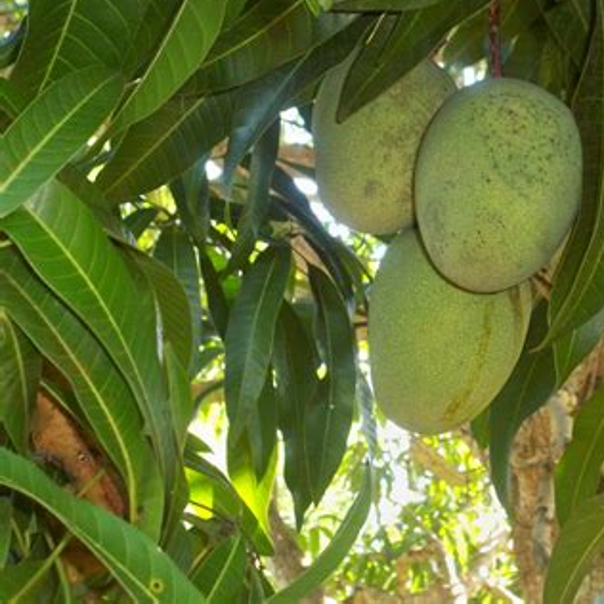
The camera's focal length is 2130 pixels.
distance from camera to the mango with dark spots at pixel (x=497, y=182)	113.4 centimeters.
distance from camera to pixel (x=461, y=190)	113.6 centimeters.
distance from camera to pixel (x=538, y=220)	113.2 centimeters.
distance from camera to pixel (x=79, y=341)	102.1 centimeters.
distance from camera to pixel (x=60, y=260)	94.5 centimeters.
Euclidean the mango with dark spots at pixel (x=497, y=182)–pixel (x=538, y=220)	2.9 centimeters.
